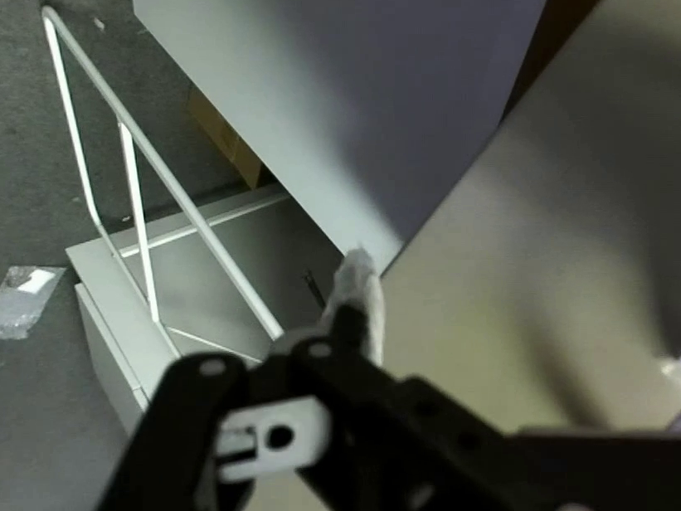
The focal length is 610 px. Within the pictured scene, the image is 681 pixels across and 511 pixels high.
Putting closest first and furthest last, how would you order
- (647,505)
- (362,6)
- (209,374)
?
(647,505) < (209,374) < (362,6)

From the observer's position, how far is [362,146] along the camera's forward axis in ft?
1.941

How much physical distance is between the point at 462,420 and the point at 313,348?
0.036 meters

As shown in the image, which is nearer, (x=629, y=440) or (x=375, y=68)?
(x=629, y=440)

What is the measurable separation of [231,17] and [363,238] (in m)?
0.296

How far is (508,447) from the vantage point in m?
0.082

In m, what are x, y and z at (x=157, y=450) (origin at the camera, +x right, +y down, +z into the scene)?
(-0.026, 0.028, 0.093)

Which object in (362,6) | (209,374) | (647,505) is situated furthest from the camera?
(362,6)

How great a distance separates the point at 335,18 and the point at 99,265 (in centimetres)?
110.0

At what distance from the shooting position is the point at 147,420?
0.100m

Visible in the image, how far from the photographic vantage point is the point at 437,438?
8.5 centimetres

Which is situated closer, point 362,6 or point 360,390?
point 360,390

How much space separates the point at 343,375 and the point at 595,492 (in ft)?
0.151

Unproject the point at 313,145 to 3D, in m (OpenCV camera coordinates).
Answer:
(-0.028, -0.120, 0.666)

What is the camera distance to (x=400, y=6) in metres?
0.466

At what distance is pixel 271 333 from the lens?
67.8 cm

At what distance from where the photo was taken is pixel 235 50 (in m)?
0.737

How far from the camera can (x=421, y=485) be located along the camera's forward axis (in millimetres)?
86

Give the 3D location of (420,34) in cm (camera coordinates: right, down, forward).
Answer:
(6.1, -17.1, 46.2)

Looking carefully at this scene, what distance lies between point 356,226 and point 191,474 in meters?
0.577

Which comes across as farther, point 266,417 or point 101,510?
point 266,417

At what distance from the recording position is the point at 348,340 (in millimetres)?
126
